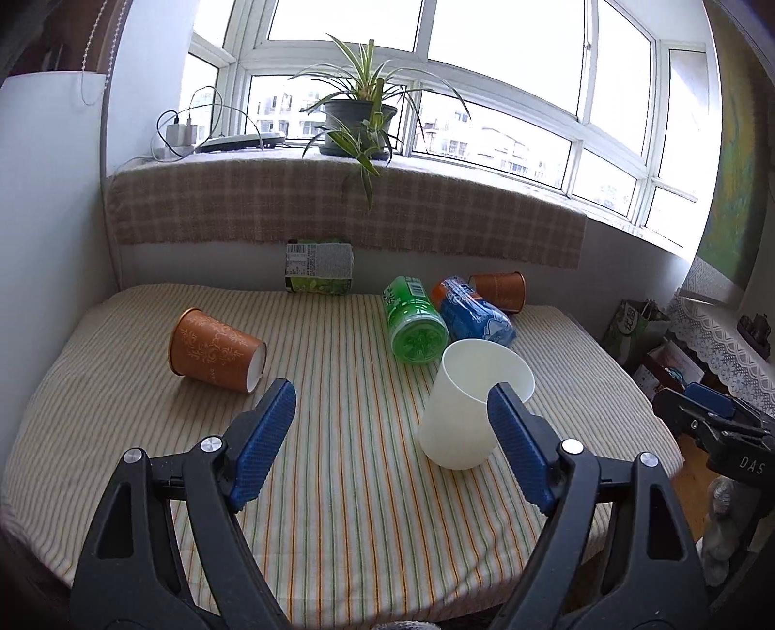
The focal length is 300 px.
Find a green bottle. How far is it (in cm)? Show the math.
Position in the image: (414, 320)
Opposite edges: (387, 324), (440, 315)
Size in pixels = sqrt((440 - 387)**2 + (324 - 315)**2) = 54 px
Real size ~ 6.1 cm
Distance = focal length * real size / size in pixels = 300 * 6.1 / 54 = 33.9 cm
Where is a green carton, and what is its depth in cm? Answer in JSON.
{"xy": [320, 267], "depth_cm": 41.1}
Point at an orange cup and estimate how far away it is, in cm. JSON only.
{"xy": [216, 350], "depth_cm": 23.4}
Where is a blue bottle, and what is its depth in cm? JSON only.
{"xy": [472, 318], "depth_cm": 35.7}
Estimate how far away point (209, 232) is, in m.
0.414
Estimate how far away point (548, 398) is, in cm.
31.9
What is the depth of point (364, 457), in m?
0.229
